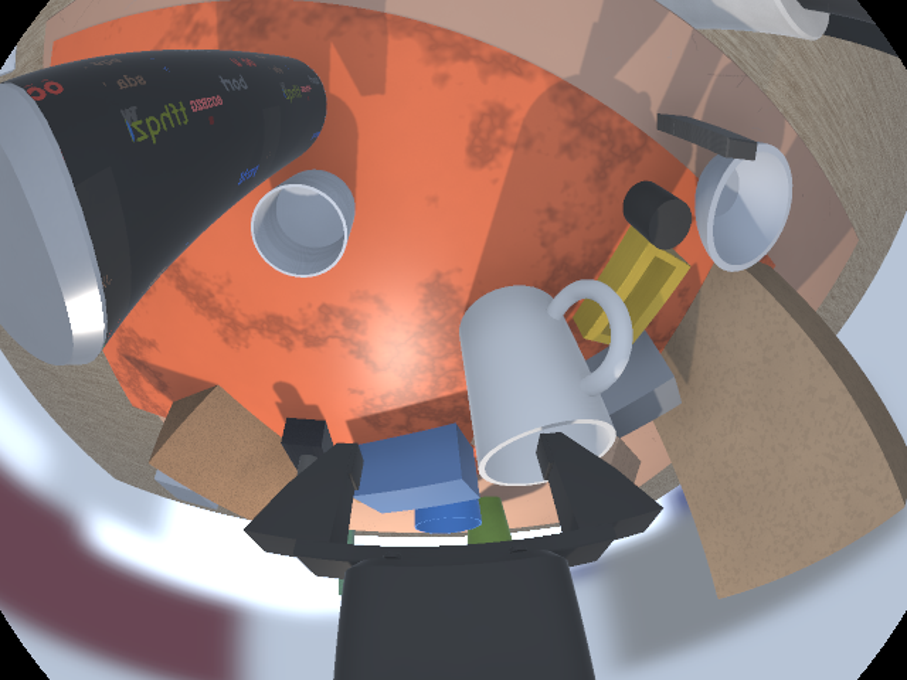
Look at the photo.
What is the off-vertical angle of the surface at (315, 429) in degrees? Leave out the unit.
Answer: 0
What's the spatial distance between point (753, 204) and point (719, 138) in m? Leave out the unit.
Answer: 0.10
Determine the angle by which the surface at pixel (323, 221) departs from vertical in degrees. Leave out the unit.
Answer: 90
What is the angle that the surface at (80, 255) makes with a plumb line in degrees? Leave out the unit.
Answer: 45
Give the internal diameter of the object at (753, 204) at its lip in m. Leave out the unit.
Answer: 0.07
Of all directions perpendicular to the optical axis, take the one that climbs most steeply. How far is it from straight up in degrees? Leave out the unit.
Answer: 46
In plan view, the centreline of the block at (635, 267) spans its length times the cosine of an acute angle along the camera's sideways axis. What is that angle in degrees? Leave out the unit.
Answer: 72
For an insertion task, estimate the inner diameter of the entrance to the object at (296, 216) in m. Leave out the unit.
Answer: 0.04
